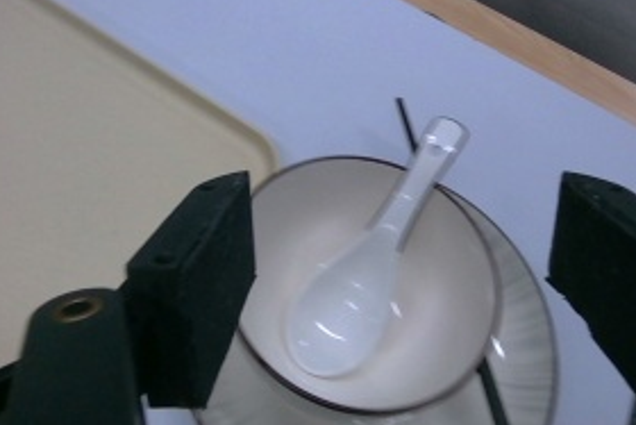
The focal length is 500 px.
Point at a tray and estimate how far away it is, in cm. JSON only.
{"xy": [62, 144], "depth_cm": 28.8}
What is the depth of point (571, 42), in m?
1.589
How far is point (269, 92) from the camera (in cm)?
35.0
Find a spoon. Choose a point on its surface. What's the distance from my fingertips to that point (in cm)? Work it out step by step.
Where the fingertips would meet: pixel (399, 203), depth ≈ 11.2 cm
Spoon: pixel (339, 317), depth ≈ 22.0 cm
Forward = object depth − fingertip depth = 22.0 − 11.2 = 10.8 cm
Right of the fingertips ≈ -1.8 cm
Down from the fingertips ≈ 5.7 cm
Straight-line distance = √(forward² + right² + down²) = √(10.8² + (-1.8)² + 5.7²) = 12.3 cm
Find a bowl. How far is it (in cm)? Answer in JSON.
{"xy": [316, 203], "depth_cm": 23.5}
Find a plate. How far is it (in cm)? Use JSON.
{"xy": [260, 414], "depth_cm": 20.8}
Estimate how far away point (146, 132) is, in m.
0.304
